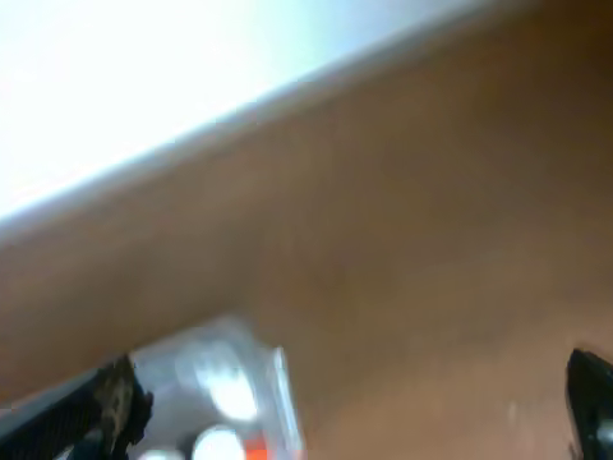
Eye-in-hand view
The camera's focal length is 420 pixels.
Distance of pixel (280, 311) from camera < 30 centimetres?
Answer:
no
